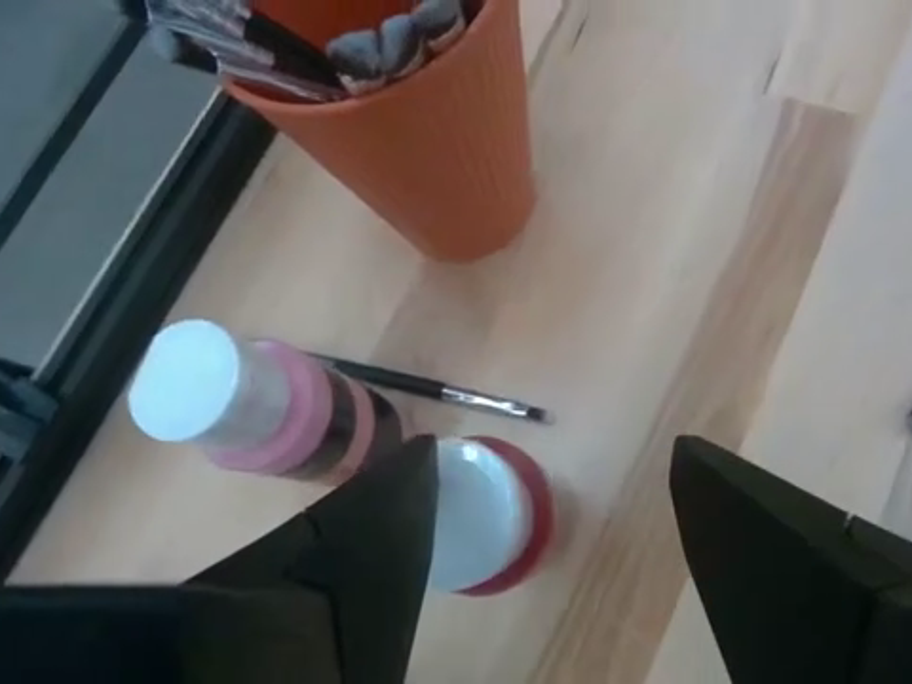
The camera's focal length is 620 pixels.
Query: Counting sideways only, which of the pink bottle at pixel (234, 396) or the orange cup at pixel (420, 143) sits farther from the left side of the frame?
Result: the orange cup
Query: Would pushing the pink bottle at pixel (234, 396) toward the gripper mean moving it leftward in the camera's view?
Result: no
